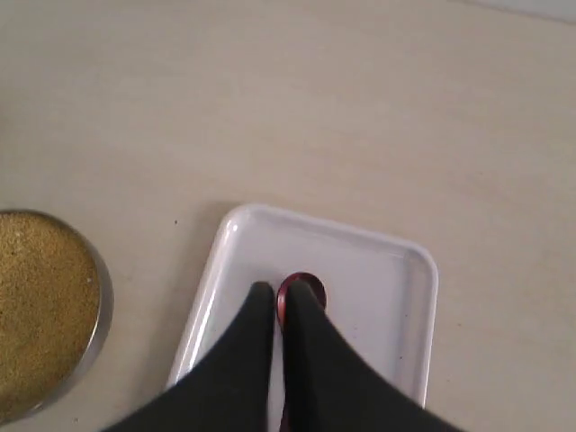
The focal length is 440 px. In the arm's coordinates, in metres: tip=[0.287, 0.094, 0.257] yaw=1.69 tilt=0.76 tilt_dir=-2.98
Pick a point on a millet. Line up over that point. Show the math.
Millet: at (36, 307)
Going straight down, the gripper lands at: (288, 363)
Offset right in the picture ~ -0.189 m
Offset up in the picture ~ 0.036 m
Picture right, in the arm's axes = (cos(yaw), sin(yaw)) = (cos(1.69), sin(1.69)) = (-0.119, 0.993)
Picture up, in the arm's axes = (-sin(yaw), cos(yaw)) = (-0.993, -0.119)
Move = offset right * picture right + offset up * picture up = -0.189 * (-0.119, 0.993) + 0.036 * (-0.993, -0.119) = (-0.013, -0.192) m
New position = tip + move = (0.287, 0.094) + (-0.013, -0.192) = (0.274, -0.098) m
Distance to move = sqrt((-0.013)**2 + (-0.192)**2) = 0.192 m
Lined up before moving (within 0.02 m)? 0.192 >= 0.02, so no
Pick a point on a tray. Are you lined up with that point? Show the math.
Tray: at (378, 280)
Going straight down, the gripper lands at: (288, 363)
Offset right in the picture ~ 0.080 m
Offset up in the picture ~ 0.071 m
Picture right, in the arm's axes = (cos(yaw), sin(yaw)) = (cos(1.69), sin(1.69)) = (-0.119, 0.993)
Picture up, in the arm's axes = (-sin(yaw), cos(yaw)) = (-0.993, -0.119)
Move = offset right * picture right + offset up * picture up = 0.080 * (-0.119, 0.993) + 0.071 * (-0.993, -0.119) = (-0.080, 0.071) m
New position = tip + move = (0.287, 0.094) + (-0.080, 0.071) = (0.207, 0.165) m
Distance to move = sqrt((-0.080)**2 + 0.071**2) = 0.107 m
Lined up (within 0.02 m)? 0.107 >= 0.02, so no
